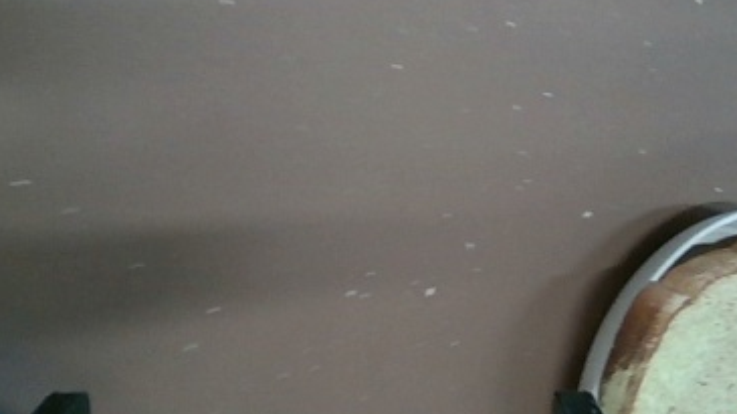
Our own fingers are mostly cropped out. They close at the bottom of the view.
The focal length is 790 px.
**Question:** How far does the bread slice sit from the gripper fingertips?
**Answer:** 29.0 centimetres.

